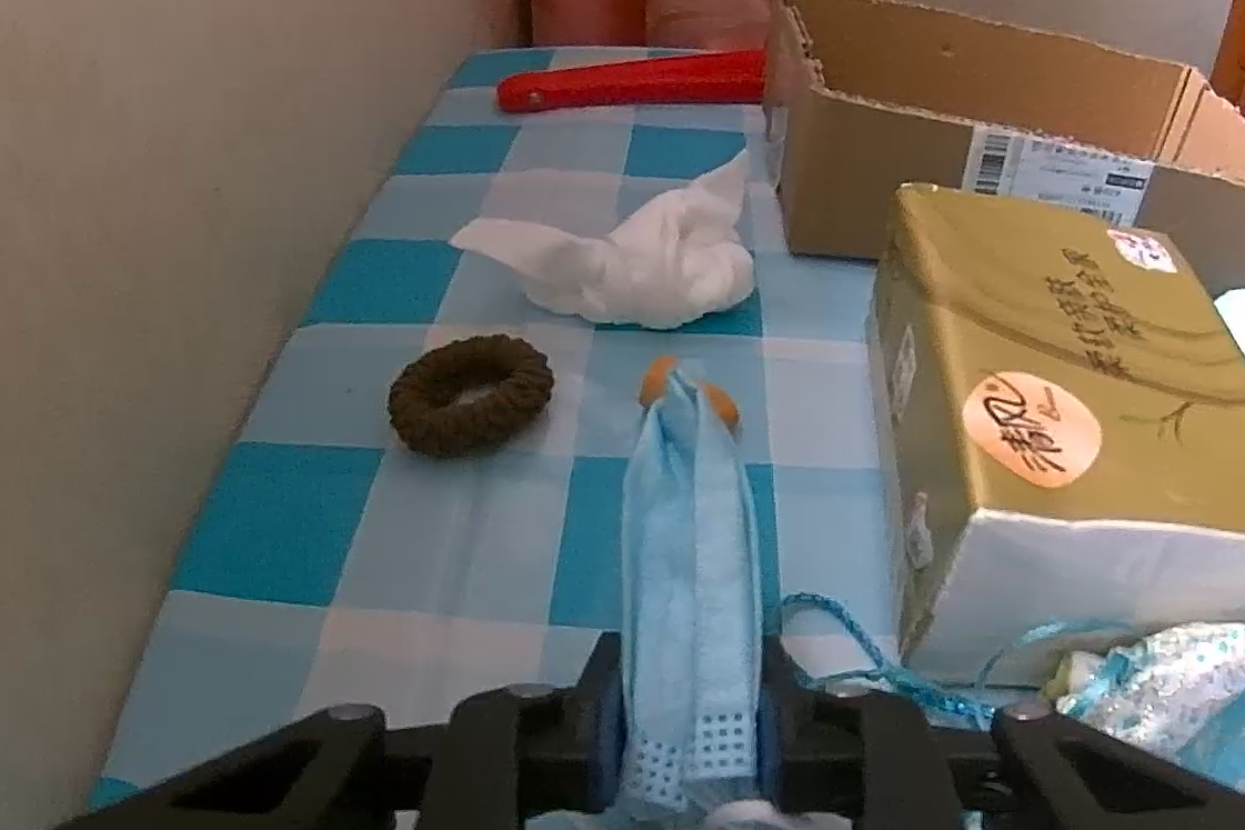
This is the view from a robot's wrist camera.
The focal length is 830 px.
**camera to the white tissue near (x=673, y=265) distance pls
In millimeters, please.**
It's roughly 250 mm from the lens.

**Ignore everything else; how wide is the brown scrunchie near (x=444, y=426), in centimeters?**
I'd put it at 4.7 cm.

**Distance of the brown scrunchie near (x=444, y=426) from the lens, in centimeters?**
It's roughly 21.7 cm from the lens.

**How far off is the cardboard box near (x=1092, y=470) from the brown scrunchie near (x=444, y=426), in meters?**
It's about 0.160 m.

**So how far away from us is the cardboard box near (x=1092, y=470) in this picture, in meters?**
Depth: 0.146 m.

